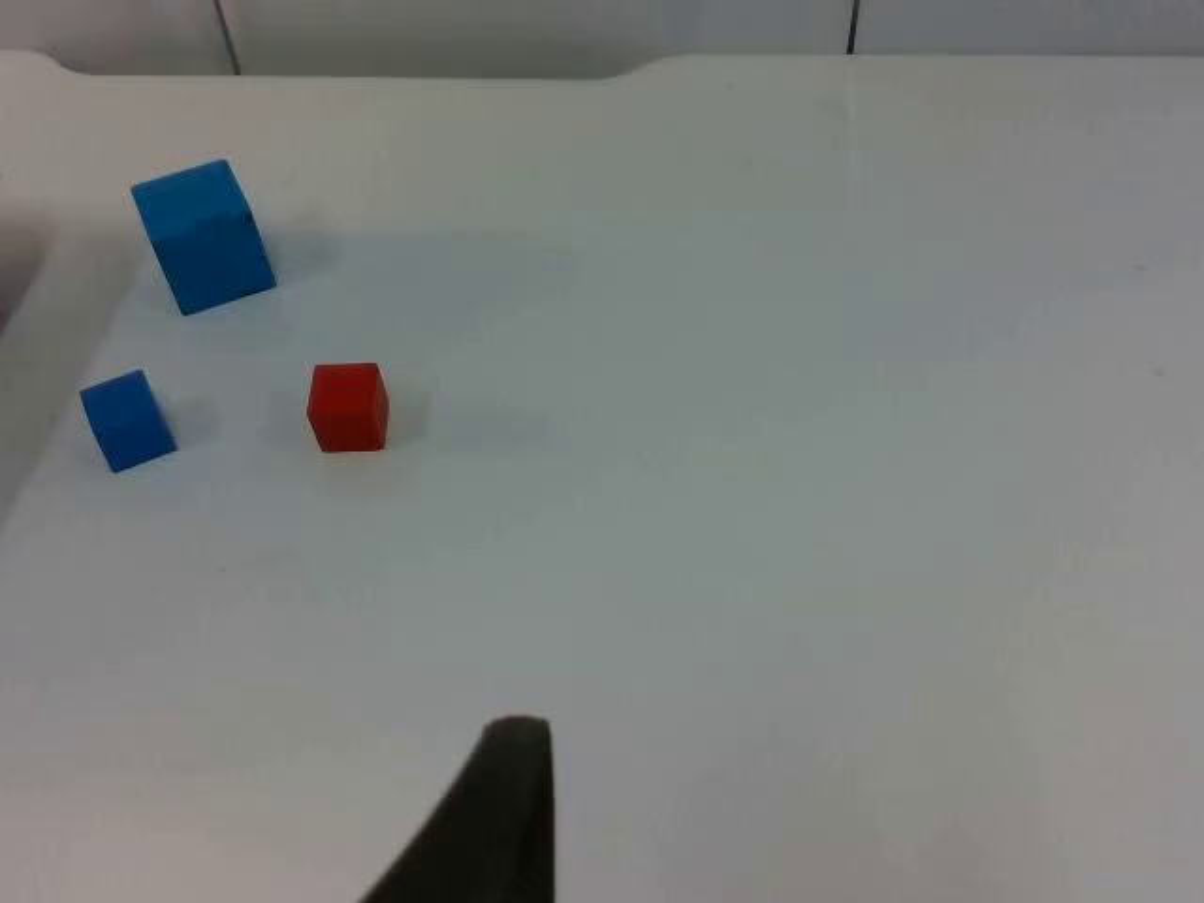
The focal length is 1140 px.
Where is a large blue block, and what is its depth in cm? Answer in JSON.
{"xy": [204, 234], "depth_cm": 56.2}
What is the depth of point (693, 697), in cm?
43.4
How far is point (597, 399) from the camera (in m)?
0.539
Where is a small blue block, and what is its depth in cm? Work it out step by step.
Position in the image: (130, 420)
Opposite edges: (111, 380), (144, 462)
Size in pixels = sqrt((144 - 111)**2 + (462 - 380)**2) = 88 px
Actual size ~ 3.9 cm
Distance from the camera = focal length * actual size / size in pixels = 1140 * 3.9 / 88 = 50.5 cm
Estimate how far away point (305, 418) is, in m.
0.539
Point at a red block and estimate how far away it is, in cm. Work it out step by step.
Position in the image: (348, 407)
Opposite edges: (348, 364), (348, 452)
Size in pixels = 452 - 364 = 88 px
Actual size ~ 4.0 cm
Distance from the camera = focal length * actual size / size in pixels = 1140 * 4.0 / 88 = 51.8 cm
